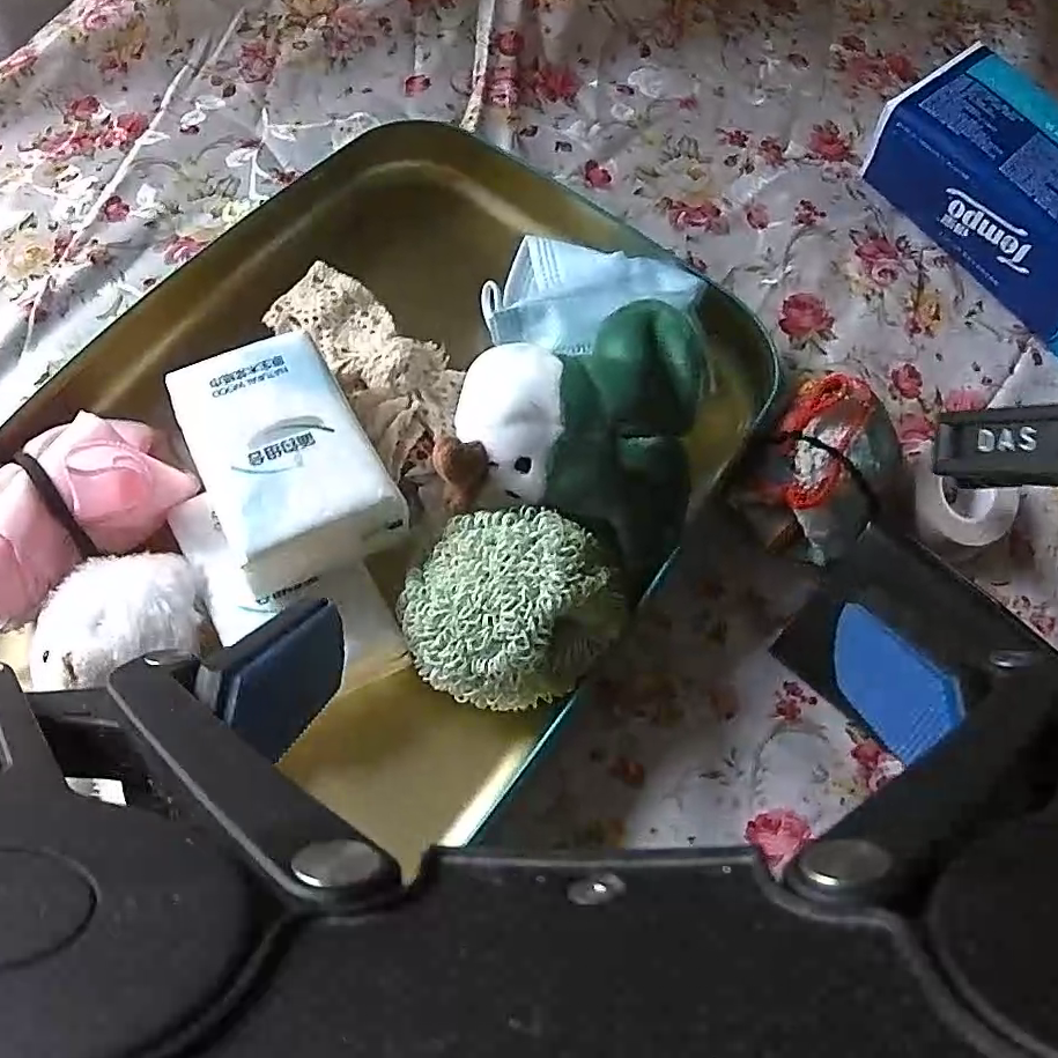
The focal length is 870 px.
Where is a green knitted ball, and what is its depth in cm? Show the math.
Pixel: (513, 604)
Endpoints: (443, 693), (579, 523)
Size in pixels = sqrt((579 - 443)**2 + (693 - 523)**2) = 218 px
True size ~ 6.2 cm
Distance from the camera = focal length * true size / size in pixels = 870 * 6.2 / 218 = 24.7 cm
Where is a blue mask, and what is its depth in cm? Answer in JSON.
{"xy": [589, 286], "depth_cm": 31.4}
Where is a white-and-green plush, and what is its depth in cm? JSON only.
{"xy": [589, 419], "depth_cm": 25.1}
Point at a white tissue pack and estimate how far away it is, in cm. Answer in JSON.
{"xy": [282, 453], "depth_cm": 23.6}
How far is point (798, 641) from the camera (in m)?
0.290
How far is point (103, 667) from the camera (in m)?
0.198
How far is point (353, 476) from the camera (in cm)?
23.6
